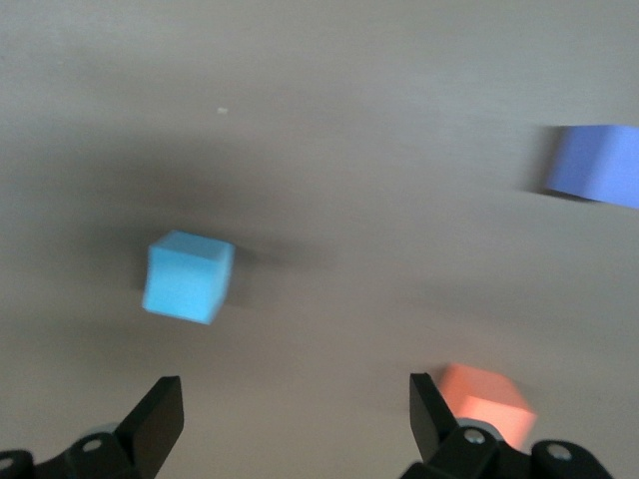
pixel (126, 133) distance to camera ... 14.3 in
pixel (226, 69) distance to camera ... 13.6 in
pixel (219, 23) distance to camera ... 13.2 in
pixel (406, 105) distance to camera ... 13.9 in
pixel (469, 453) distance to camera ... 3.8 in
